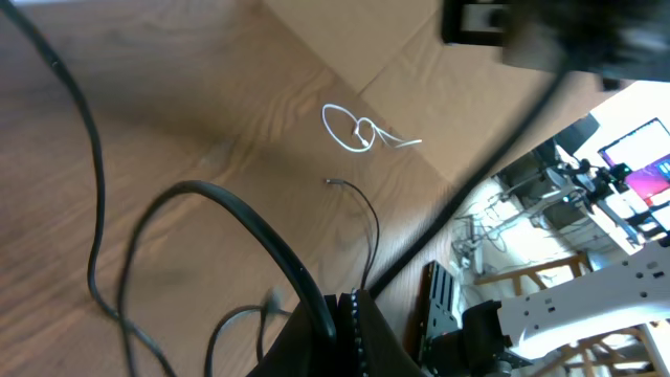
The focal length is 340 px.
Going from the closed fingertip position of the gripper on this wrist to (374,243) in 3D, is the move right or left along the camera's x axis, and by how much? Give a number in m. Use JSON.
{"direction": "right", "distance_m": 0.068}

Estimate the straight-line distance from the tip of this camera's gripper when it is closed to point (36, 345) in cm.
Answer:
32.5

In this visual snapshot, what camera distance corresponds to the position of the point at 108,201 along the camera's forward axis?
1.235 ft

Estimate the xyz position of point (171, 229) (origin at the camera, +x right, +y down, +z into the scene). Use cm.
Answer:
(-19.8, 4.9, 40.4)

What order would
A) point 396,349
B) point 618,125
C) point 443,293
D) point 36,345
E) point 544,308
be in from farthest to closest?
1. point 618,125
2. point 443,293
3. point 544,308
4. point 36,345
5. point 396,349

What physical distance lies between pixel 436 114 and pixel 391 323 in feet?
1.82

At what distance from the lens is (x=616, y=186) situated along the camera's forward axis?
2.04 meters

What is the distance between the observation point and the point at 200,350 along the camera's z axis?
0.35m

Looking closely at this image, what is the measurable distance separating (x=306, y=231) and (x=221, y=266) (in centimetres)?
15.4

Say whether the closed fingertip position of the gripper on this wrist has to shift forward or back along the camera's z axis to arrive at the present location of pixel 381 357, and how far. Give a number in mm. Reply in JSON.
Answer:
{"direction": "back", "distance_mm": 36}

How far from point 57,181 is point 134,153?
9.0 cm

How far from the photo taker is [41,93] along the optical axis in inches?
15.53

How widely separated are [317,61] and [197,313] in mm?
704

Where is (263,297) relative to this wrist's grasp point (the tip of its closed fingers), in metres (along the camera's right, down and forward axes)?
(-0.093, 0.104, 0.335)

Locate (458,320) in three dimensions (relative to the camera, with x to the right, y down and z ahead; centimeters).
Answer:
(21.9, 24.1, 61.6)

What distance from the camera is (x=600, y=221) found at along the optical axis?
2.02 metres

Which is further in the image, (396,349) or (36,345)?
(36,345)

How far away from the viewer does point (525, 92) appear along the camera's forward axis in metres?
0.79

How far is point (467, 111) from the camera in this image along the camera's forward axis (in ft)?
2.80

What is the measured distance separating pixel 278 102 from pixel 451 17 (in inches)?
23.03

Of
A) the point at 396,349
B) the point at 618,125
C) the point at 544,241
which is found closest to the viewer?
the point at 396,349

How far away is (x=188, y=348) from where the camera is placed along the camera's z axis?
1.141 ft

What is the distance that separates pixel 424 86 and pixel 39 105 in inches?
29.44

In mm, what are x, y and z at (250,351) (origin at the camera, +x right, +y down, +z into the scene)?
(-99, 185, 384)

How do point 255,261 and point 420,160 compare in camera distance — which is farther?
point 420,160

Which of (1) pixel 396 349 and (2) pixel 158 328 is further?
(2) pixel 158 328

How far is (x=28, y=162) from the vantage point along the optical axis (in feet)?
1.14
